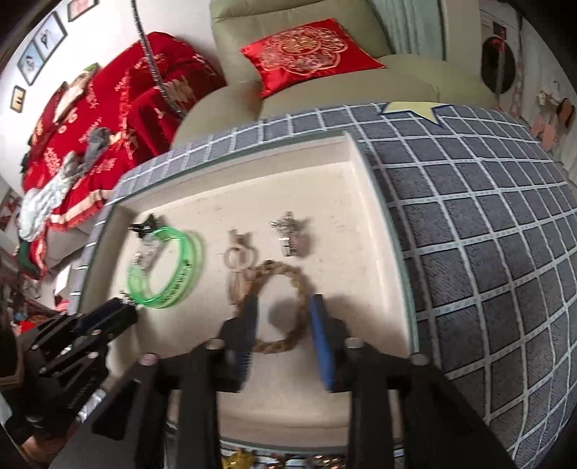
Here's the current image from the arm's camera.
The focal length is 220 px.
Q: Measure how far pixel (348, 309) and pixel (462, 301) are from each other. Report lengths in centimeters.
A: 7.9
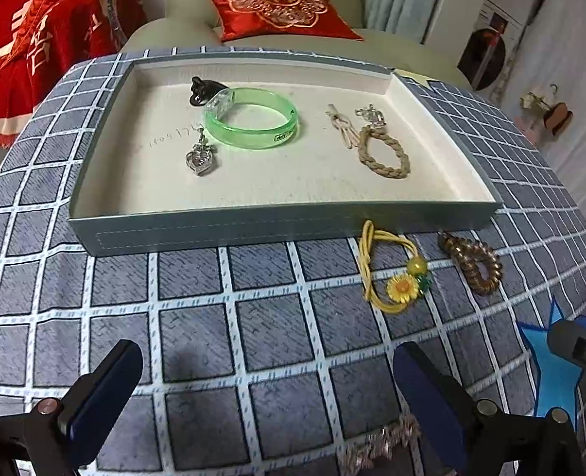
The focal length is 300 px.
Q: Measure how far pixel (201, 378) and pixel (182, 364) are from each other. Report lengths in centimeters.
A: 1.1
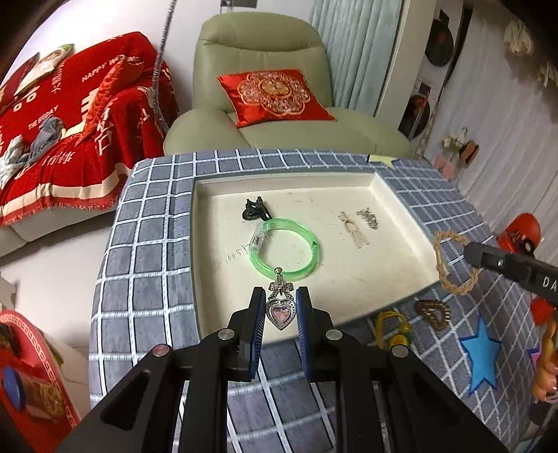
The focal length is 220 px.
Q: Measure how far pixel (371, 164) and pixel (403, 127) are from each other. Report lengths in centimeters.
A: 144.4
